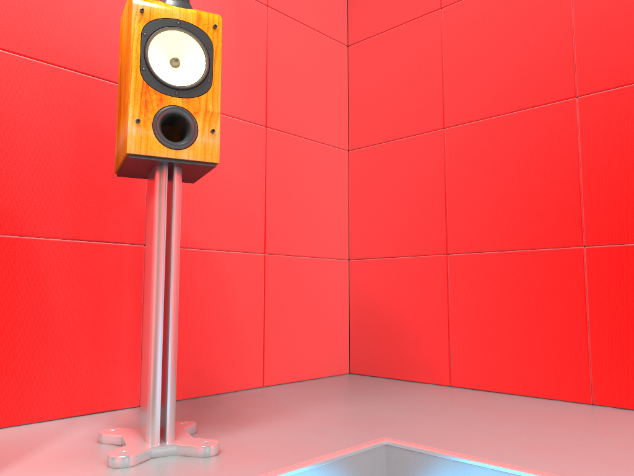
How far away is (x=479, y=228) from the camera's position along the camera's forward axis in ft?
6.69

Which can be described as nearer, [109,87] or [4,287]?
[4,287]

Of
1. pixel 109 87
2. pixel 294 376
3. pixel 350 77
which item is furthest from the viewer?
pixel 350 77

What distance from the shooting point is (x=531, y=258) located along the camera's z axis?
1896mm

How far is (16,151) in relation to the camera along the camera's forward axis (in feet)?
4.89

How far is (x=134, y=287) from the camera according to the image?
5.61 ft

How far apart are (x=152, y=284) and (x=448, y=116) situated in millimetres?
1416

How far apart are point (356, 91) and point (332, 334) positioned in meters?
1.10

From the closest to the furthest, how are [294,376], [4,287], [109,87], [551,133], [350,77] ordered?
[4,287] → [109,87] → [551,133] → [294,376] → [350,77]

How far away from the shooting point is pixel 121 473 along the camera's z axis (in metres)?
1.06

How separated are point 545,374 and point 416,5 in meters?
1.55

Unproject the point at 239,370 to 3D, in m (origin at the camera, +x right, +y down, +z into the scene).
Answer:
(-0.28, 0.48, 1.98)

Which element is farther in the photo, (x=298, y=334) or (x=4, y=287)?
(x=298, y=334)

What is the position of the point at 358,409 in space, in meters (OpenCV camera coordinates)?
(0.12, 0.52, 1.66)

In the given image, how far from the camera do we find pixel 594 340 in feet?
5.70

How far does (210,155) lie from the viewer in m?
1.25

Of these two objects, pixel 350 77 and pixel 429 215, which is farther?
pixel 350 77

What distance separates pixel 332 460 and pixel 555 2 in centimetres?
169

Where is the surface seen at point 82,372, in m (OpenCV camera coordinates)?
(-0.67, 0.39, 1.57)

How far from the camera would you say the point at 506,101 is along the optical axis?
6.58ft

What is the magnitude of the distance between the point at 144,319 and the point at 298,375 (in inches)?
40.2

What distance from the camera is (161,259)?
122 centimetres

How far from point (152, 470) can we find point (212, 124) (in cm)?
74
